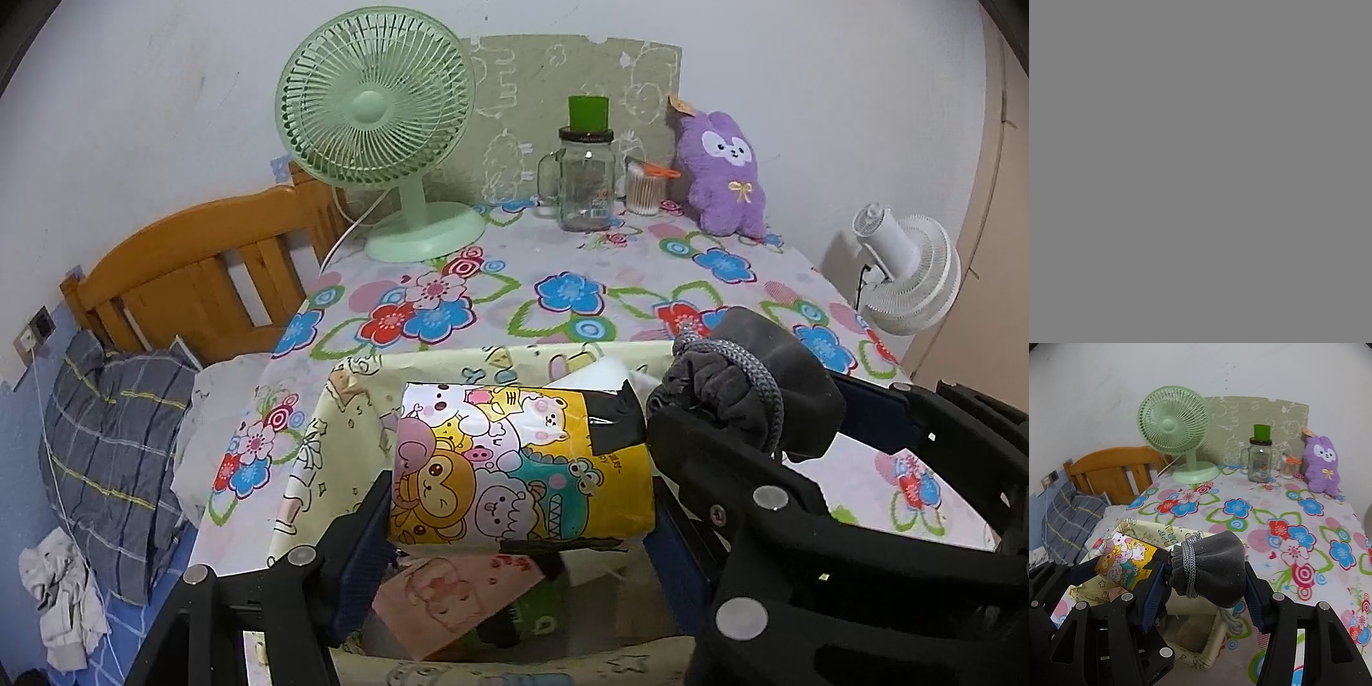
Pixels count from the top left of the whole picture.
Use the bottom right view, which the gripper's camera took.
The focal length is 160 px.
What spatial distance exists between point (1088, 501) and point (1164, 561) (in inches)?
38.32

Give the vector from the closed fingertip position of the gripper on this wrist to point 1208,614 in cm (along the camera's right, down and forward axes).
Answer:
(0.7, 7.0, 3.5)

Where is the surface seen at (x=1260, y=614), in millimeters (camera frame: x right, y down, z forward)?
(30, 49, 66)

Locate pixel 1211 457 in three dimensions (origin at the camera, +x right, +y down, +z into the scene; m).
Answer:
(0.047, -0.239, 0.647)

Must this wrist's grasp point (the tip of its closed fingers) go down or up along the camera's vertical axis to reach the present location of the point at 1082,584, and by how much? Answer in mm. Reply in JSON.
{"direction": "down", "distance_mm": 50}

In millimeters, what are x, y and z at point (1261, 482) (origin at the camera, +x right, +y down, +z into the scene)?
(195, -105, 498)

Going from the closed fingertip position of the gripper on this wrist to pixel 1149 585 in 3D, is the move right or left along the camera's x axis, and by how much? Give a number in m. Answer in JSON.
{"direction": "left", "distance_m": 0.033}

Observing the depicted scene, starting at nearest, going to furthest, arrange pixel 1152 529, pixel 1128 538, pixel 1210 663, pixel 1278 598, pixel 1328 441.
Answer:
1. pixel 1278 598
2. pixel 1210 663
3. pixel 1128 538
4. pixel 1152 529
5. pixel 1328 441

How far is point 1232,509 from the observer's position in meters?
0.41

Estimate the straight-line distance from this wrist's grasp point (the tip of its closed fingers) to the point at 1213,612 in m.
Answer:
0.07

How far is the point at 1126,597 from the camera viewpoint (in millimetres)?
72

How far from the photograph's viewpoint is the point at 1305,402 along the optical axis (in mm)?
384

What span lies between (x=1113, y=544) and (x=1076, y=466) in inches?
45.39

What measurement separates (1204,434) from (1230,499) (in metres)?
0.20

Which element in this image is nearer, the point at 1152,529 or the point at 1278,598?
the point at 1278,598

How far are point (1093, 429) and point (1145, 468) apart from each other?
439mm

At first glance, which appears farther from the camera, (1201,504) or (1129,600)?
(1201,504)

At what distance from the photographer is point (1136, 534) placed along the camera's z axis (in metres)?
0.26

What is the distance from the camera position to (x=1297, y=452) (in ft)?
1.68

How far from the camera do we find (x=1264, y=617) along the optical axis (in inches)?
2.49

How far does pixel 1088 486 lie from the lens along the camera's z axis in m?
0.98

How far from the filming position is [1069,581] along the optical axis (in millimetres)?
102

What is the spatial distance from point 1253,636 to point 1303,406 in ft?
2.20

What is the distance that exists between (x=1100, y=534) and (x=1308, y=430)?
2.734 ft

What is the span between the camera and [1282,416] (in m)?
0.46

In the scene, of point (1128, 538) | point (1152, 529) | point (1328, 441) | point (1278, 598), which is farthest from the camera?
point (1328, 441)
